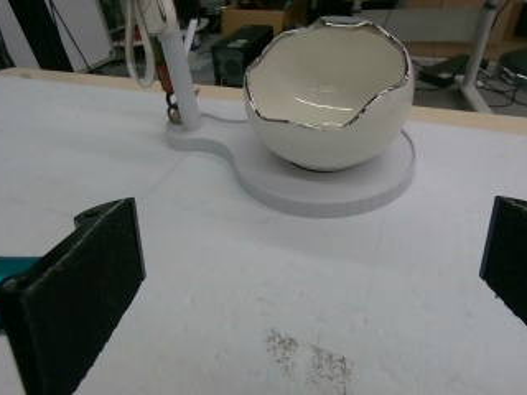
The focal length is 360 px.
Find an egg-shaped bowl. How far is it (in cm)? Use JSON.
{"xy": [328, 91], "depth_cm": 33.8}
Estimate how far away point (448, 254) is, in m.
0.245
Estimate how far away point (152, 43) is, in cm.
32.0
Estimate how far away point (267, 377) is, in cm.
18.9
